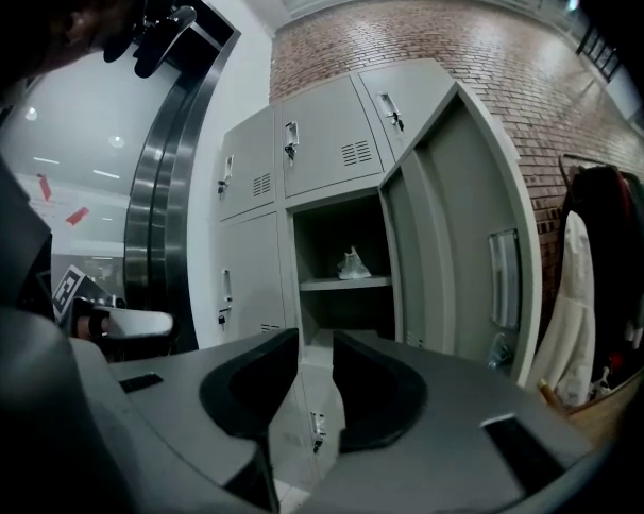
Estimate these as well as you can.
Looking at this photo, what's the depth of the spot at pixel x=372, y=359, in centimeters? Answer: ~6.2 cm
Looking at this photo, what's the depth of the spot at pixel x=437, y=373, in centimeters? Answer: ~4.3 cm
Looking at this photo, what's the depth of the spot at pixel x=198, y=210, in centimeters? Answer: ~50.3 cm
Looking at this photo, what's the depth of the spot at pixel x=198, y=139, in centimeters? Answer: ~46.3 cm
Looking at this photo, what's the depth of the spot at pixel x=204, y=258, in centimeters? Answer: ~51.9 cm
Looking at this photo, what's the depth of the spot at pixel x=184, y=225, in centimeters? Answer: ~43.5 cm
